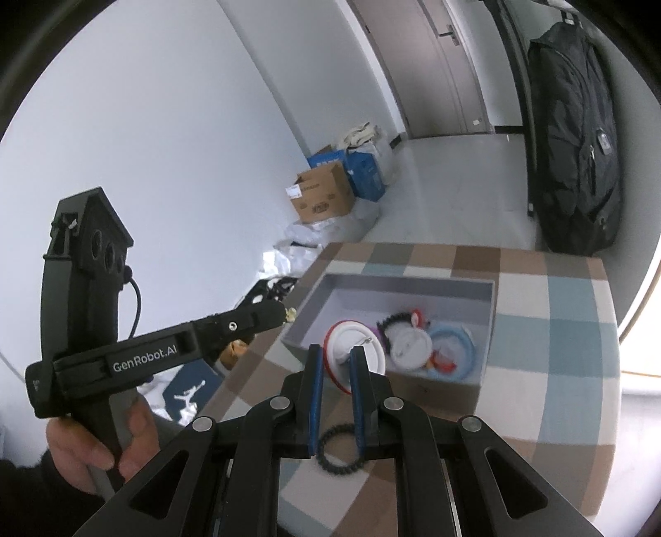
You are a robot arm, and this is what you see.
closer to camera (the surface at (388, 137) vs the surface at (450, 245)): the surface at (450, 245)
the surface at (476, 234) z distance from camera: 93 centimetres
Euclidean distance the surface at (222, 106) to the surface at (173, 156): 34 centimetres
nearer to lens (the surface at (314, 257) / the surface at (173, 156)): the surface at (173, 156)
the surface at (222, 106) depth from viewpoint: 86 centimetres
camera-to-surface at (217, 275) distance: 103 centimetres
